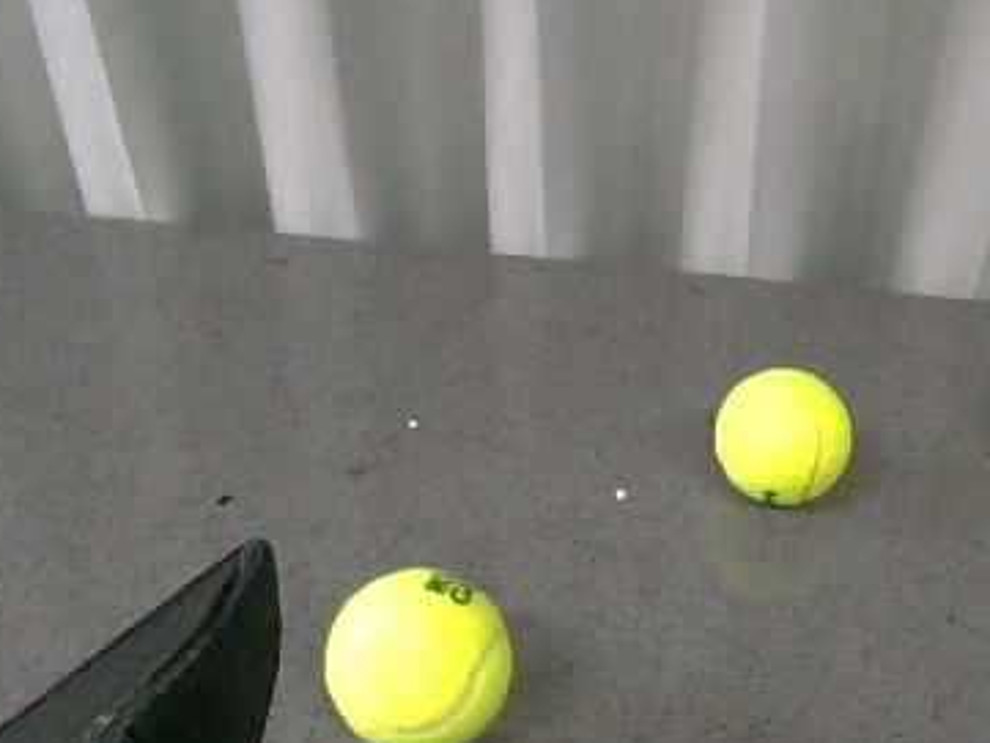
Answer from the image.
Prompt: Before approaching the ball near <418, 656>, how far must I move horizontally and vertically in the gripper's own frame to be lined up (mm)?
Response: You'd move 76 mm to the left and 206 mm down.

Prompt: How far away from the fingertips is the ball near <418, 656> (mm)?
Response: The ball near <418, 656> is 295 mm away.

